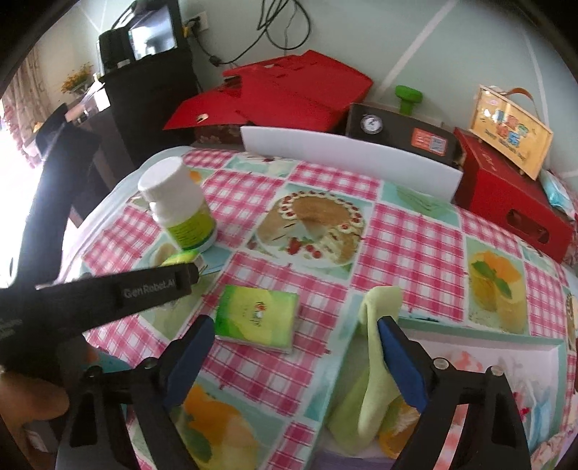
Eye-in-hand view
- So how much further back is point (x=210, y=192) than point (x=258, y=329), then in meters? Just the number.
= 0.14
- Estimate the distance from the camera to point (x=390, y=274). (in meters) Just the number.
= 0.20
- Is point (x=430, y=307) less than 0.08 m from the camera? (yes/no)
= no
- What depth does the camera see point (x=435, y=384) at in meters? Just the number.
= 0.06
- What's the spatial distance between point (x=438, y=372) and point (x=258, y=329) in meters? Just the number.
= 0.13
- Say which is more distant from the camera: point (x=260, y=411) or point (x=438, y=372).
= point (x=260, y=411)
